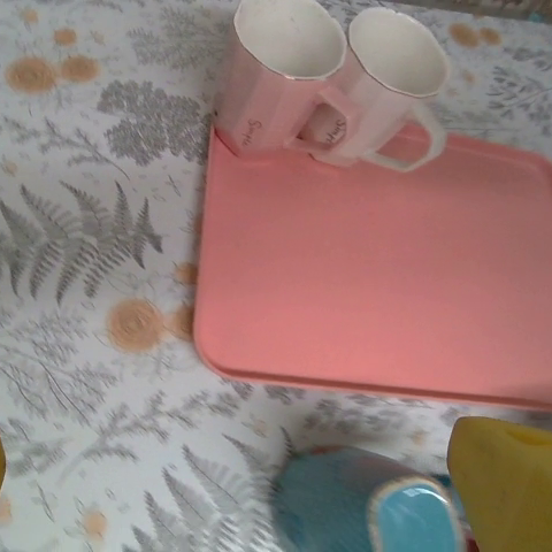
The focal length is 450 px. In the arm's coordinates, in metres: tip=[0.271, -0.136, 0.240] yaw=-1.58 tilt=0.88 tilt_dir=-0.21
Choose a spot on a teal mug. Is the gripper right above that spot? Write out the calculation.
Teal mug: pixel (361, 506)
Where the gripper would land: (144, 460)
Gap right in the image ~ 0.102 m
Gap up in the image ~ -0.023 m
Image right, in the arm's axes = (cos(yaw), sin(yaw)) = (cos(-1.58), sin(-1.58)) = (-0.009, -1.000)
Image up, in the arm's axes = (-sin(yaw), cos(yaw)) = (1.000, -0.009)
Move = gap right * image right + gap up * image up = 0.102 * (-0.009, -1.000) + (-0.023) * (1.000, -0.009) = (-0.024, -0.102) m
New position = tip + move = (0.271, -0.136) + (-0.024, -0.102) = (0.247, -0.238) m
Length of the move = sqrt((-0.024)**2 + (-0.102)**2) = 0.105 m
Lined up (within 0.02 m)? 0.105 >= 0.02, so no
